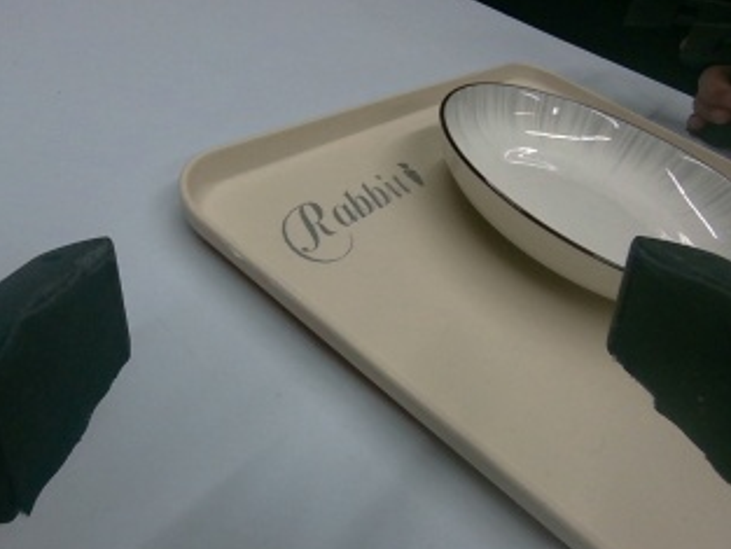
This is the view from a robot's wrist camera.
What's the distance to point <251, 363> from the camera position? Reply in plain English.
Point <251, 363> sits 150 millimeters from the camera.

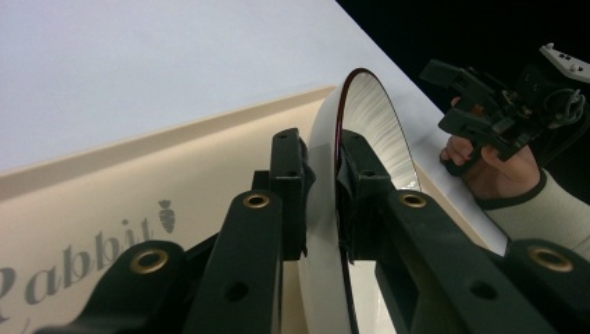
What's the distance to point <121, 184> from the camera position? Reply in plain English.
Point <121, 184> sits 171 millimeters from the camera.

